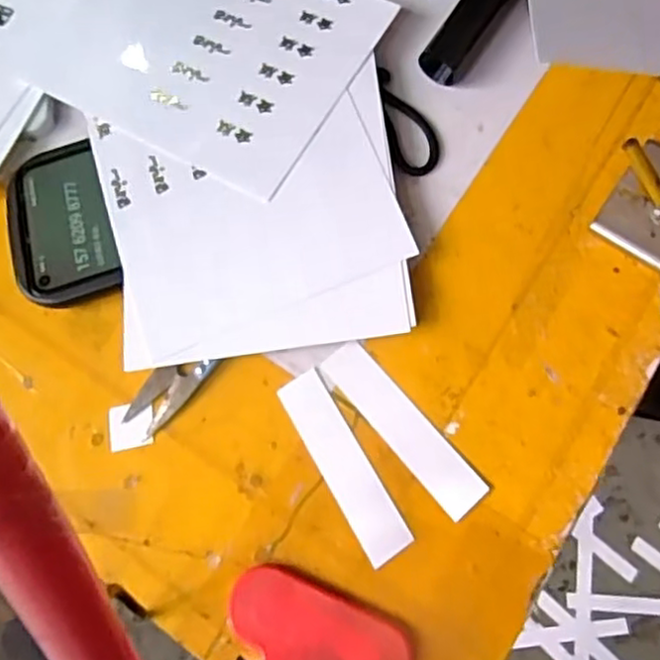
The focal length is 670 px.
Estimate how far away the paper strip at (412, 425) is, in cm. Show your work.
Opposite edges: (333, 352), (474, 507)
Actual span ≈ 9.0 cm
Apparent span = √((474 − 333)² + (507 − 352)²) = 210 px
Distance from the camera = focal length × actual span / apparent span = 670 × 9.0 / 210 = 28.7 cm
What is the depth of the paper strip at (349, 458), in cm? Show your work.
Opposite edges: (294, 377), (396, 556)
Actual span ≈ 8.8 cm
Apparent span = √((396 − 294)² + (556 − 377)²) = 206 px
Distance from the camera = focal length × actual span / apparent span = 670 × 8.8 / 206 = 28.6 cm
